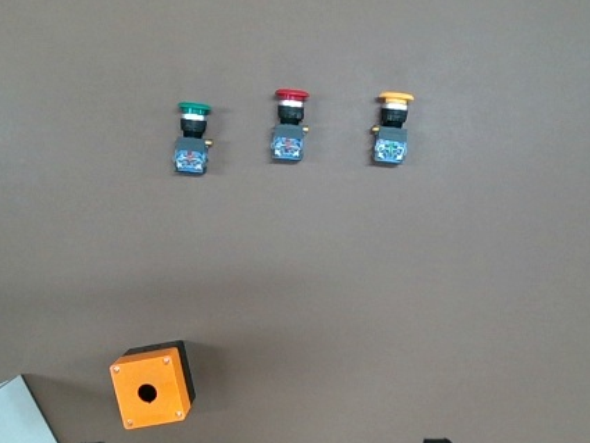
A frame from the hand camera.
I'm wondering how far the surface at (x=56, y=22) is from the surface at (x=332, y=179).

roughly 14.4 inches

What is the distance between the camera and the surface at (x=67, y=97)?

25.1 inches, roughly.

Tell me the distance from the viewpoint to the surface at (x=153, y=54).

Depth: 24.9 inches.

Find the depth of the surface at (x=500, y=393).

25.6 inches, roughly.

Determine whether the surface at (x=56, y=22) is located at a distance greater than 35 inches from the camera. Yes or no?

no

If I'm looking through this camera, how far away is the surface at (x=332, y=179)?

Maybe 25.1 inches.

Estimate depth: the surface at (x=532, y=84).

Maybe 24.5 inches.

